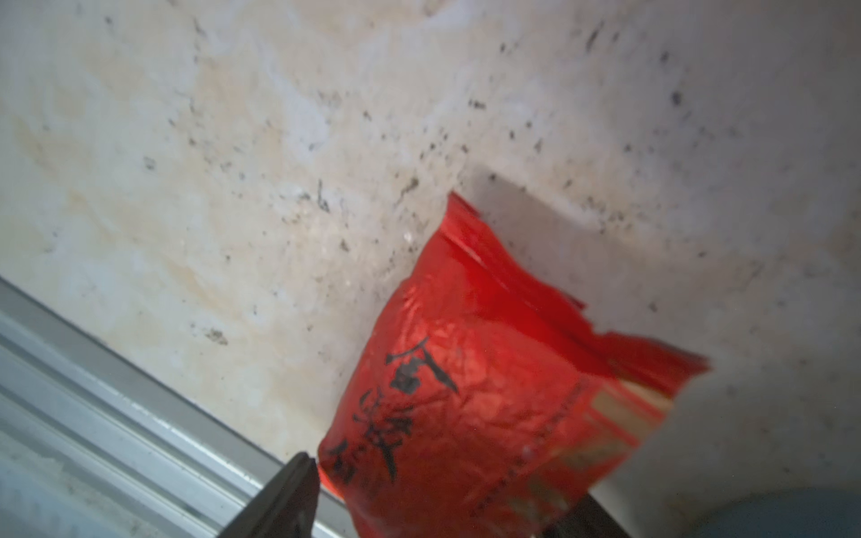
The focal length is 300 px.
Operator: gap between jaw tips and the metal rail at pixel (115,396)? Tell me briefly.
Robot: About 0.126 m from the metal rail at pixel (115,396).
